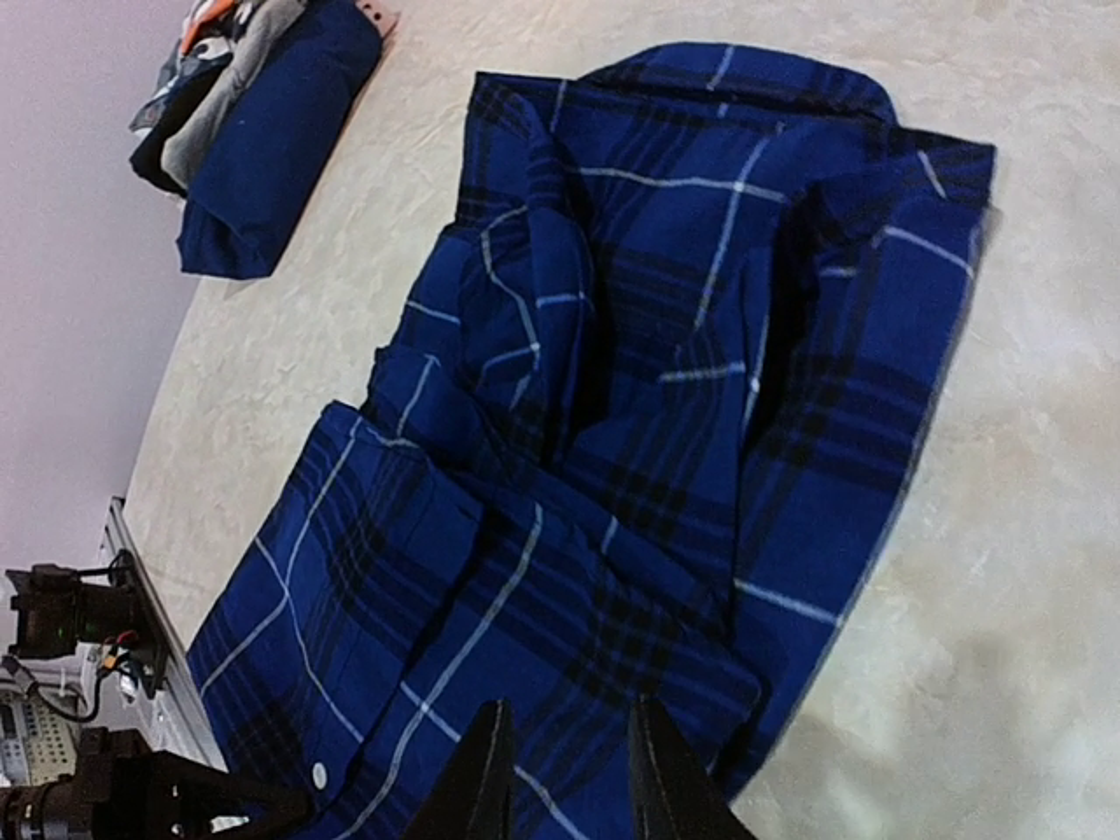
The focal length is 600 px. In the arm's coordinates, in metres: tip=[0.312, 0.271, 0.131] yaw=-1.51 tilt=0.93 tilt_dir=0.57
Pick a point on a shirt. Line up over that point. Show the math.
Shirt: pixel (665, 387)
Going straight down, the gripper lands at: (738, 672)
Error right in the picture ≈ -0.023 m
Error up in the picture ≈ 0.103 m
Picture right, in the arm's axes = (cos(yaw), sin(yaw)) = (cos(-1.51), sin(-1.51)) = (0.061, -0.998)
Picture up, in the arm's axes = (-sin(yaw), cos(yaw)) = (0.998, 0.061)
Move = error right × picture right + error up × picture up = -0.023 × (0.061, -0.998) + 0.103 × (0.998, 0.061) = (0.101, 0.029) m
New position = tip + move = (0.312, 0.271) + (0.101, 0.029) = (0.413, 0.300) m
Length of the move = √(0.101² + 0.029²) = 0.105 m
Lined up before the move (within 0.02 m)? 0.105 ≥ 0.02, so no
